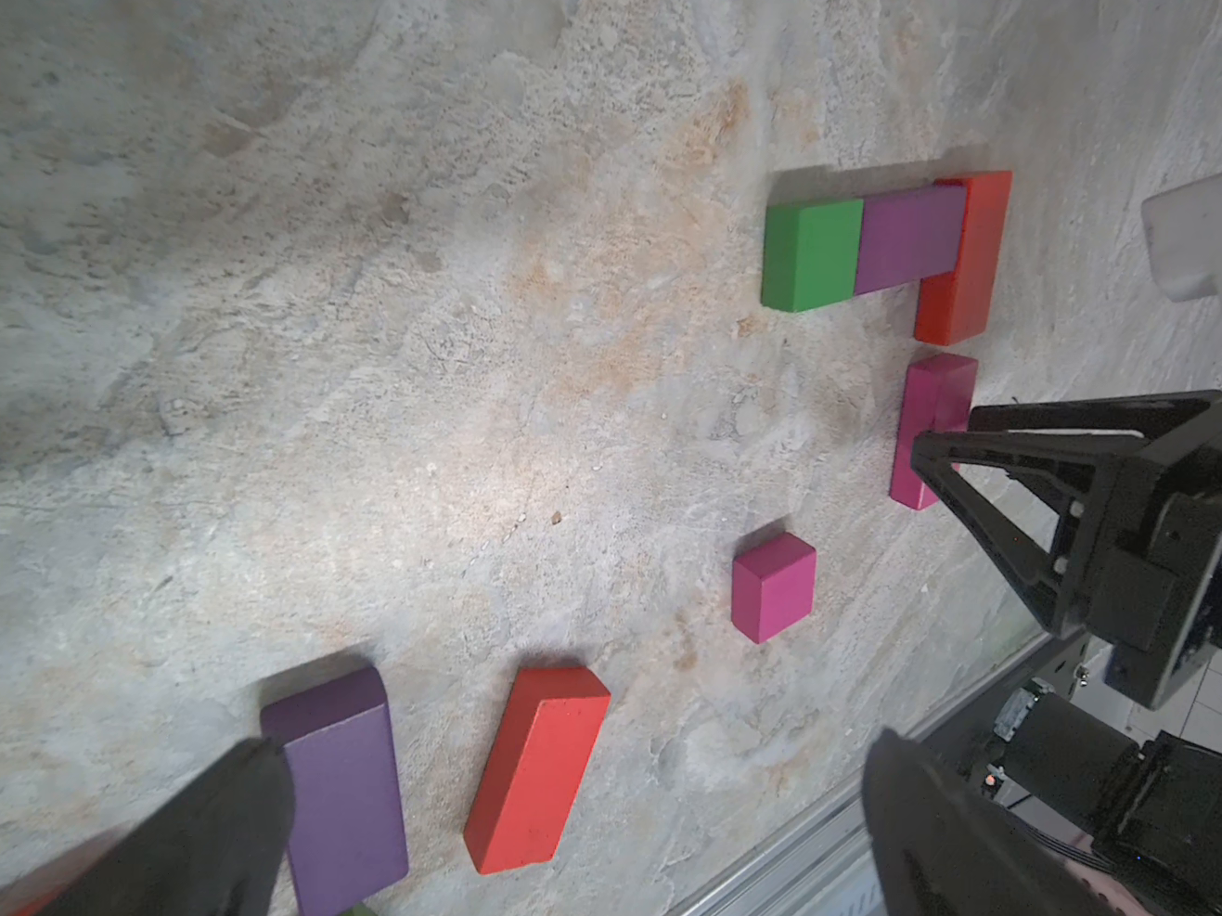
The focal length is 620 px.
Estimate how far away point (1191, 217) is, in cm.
18.2
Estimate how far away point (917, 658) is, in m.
0.347
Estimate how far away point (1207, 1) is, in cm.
30.5
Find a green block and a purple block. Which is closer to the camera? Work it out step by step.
Green block: pixel (811, 236), depth ≈ 18.9 cm
Purple block: pixel (910, 239), depth ≈ 21.4 cm
Depths: 18.9 < 21.4
Closer: green block
